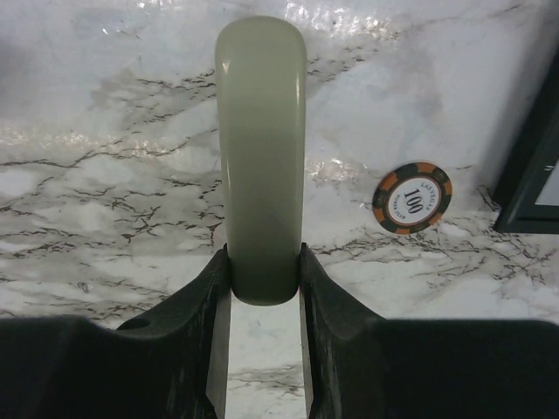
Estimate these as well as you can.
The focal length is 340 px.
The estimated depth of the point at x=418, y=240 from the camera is 7 inches.
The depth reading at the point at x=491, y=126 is 6 inches.
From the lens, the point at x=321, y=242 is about 7 inches away.
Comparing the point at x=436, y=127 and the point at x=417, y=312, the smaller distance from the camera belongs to the point at x=436, y=127.
